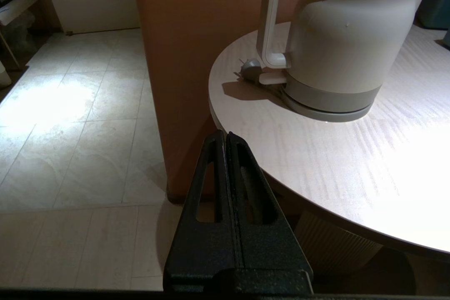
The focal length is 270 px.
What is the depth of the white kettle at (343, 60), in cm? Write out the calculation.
Real size ≈ 16.5 cm
Opposite edges: (262, 60), (393, 60)
Size in the image = 393 - 262 = 131 px
Depth = focal length × real size / size in the image = 270 × 16.5 / 131 = 34.0 cm
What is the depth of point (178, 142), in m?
0.998
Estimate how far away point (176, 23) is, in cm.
69.2
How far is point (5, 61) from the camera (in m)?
2.152
